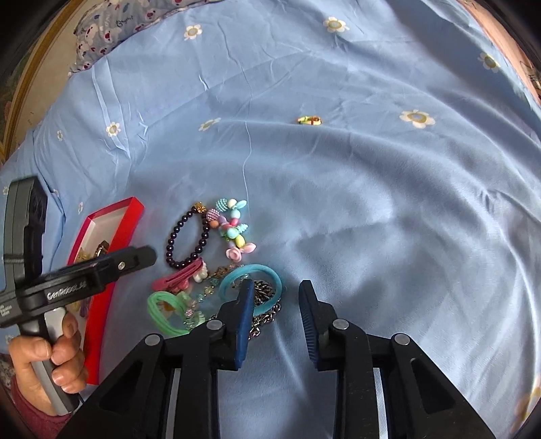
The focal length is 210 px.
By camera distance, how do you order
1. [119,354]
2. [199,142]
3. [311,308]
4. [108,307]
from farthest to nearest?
[199,142] > [108,307] > [119,354] > [311,308]

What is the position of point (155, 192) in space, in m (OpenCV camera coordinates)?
(-0.189, -0.062, 0.285)

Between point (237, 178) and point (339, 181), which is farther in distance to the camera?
point (237, 178)

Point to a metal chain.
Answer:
(264,317)

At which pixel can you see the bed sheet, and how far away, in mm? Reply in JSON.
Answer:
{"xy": [372, 220], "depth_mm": 136}

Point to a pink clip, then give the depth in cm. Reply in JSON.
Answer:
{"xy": [179, 279], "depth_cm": 16.5}

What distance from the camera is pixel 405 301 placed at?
94 millimetres

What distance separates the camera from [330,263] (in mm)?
131

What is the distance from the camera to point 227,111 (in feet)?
1.088

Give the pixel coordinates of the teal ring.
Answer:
[278, 285]

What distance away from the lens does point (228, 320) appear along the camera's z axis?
8.3 cm

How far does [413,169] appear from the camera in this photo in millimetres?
132

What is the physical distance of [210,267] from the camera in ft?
0.556

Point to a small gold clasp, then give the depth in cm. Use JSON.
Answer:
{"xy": [309, 120], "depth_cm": 22.3}

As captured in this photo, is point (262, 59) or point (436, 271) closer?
point (436, 271)

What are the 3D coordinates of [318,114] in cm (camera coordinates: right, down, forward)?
(5.6, -15.0, 23.4)

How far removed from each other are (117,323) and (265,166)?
24.1 centimetres

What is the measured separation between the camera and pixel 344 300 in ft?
0.371

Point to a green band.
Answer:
(166, 312)

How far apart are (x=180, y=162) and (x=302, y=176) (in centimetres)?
21.1

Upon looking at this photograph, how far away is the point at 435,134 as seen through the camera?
0.497ft

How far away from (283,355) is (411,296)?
0.082 m

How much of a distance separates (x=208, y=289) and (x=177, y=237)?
8.4 cm
